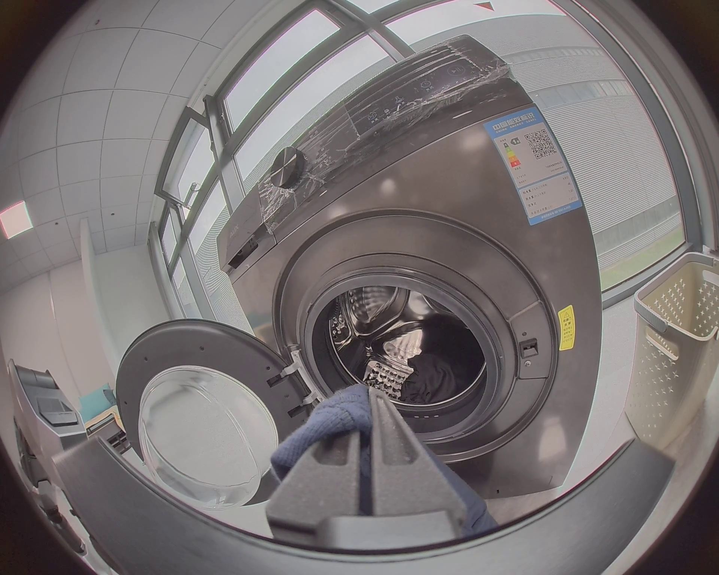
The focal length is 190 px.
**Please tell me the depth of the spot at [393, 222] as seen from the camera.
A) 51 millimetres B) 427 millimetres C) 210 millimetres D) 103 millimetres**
C) 210 millimetres

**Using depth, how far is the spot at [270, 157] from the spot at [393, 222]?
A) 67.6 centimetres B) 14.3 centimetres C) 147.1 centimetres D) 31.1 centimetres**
C) 147.1 centimetres

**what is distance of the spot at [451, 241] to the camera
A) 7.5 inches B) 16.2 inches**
A) 7.5 inches

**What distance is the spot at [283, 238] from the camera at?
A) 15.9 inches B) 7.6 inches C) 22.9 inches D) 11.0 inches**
D) 11.0 inches

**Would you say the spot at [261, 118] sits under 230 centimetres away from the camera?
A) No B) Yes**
B) Yes

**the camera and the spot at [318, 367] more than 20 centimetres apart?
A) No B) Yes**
B) Yes

